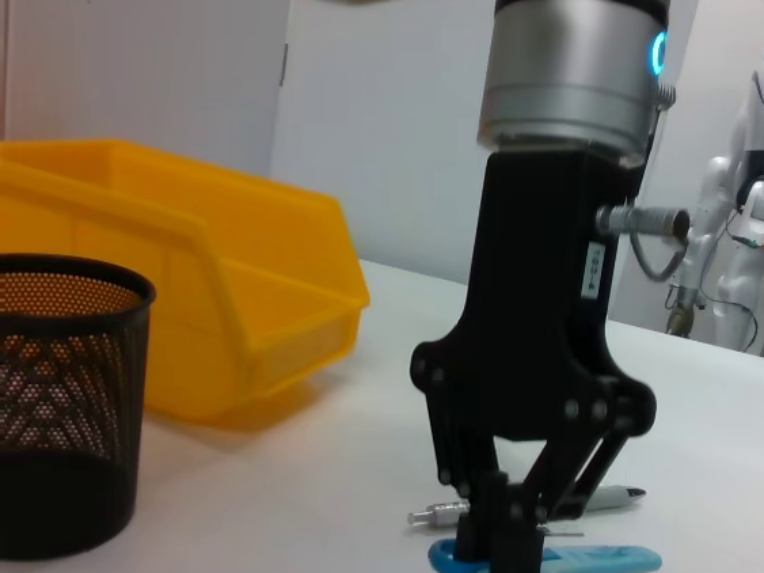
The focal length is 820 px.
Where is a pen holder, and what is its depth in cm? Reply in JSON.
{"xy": [61, 402], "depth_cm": 31.8}
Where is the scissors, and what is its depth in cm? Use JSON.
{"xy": [597, 565], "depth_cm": 34.7}
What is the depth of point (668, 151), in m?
2.44
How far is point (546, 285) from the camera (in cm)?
28.4
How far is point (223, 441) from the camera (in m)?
0.45
